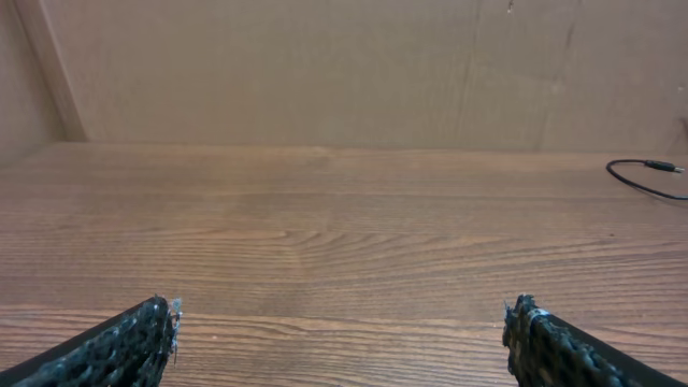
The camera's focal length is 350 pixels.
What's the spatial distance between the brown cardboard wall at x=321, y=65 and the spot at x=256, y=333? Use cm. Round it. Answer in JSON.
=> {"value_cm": 42}
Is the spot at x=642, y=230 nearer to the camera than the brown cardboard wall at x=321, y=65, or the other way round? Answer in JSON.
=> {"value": "spot at x=642, y=230"}
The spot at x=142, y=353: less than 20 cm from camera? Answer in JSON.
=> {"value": true}
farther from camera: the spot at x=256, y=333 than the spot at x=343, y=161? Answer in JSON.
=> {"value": false}
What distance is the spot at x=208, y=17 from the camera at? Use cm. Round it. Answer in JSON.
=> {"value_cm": 53}
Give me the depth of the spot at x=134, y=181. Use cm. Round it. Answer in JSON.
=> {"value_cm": 51}
